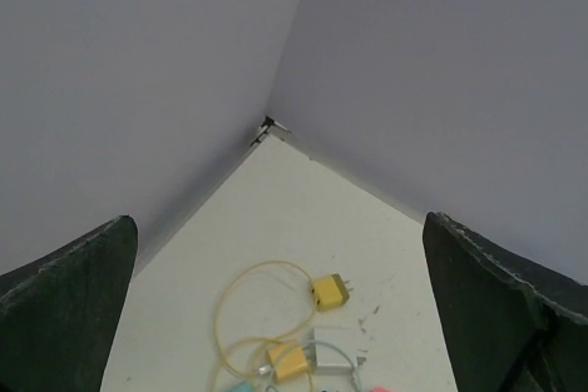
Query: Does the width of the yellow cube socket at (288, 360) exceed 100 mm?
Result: No.
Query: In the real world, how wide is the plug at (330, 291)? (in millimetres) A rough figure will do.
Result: I'd say 51 mm.
